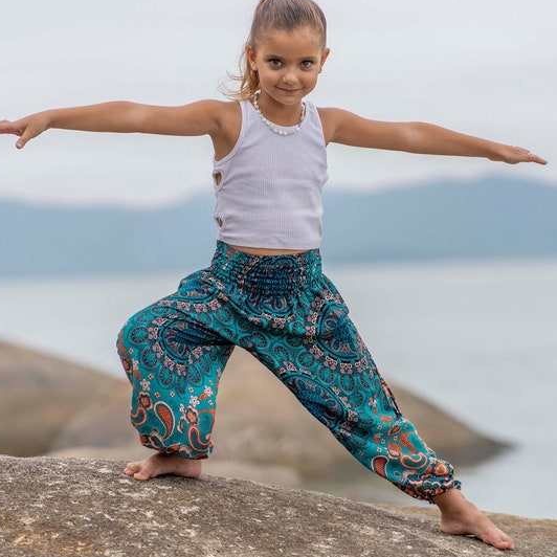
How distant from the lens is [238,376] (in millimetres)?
9764

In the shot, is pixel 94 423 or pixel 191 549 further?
pixel 94 423

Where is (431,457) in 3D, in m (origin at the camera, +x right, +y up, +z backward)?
(0.55, -0.65, -3.96)

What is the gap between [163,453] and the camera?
376cm

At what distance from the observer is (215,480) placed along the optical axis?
3.88 m

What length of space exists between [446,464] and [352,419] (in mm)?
427

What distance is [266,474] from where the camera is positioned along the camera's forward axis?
27.8 ft

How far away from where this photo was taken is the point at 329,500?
3.96m

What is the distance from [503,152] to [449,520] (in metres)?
1.38

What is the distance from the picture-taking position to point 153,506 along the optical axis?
3465 mm

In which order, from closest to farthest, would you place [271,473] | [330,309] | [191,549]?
[191,549], [330,309], [271,473]

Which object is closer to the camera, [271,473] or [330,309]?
[330,309]

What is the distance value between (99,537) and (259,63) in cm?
161

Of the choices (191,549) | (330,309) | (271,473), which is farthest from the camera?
(271,473)

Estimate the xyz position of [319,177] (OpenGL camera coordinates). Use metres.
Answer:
(0.15, 0.36, -3.86)

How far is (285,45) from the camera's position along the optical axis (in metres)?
3.57

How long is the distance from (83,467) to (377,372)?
1.09 metres

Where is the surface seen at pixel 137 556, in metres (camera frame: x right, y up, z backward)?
(-0.40, -0.80, -3.15)

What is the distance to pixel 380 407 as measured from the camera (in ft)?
12.8

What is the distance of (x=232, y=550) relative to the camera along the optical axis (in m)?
3.29

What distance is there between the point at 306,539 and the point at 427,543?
1.68 ft

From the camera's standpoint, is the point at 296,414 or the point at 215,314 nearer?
the point at 215,314

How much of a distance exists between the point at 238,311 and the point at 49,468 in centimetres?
83
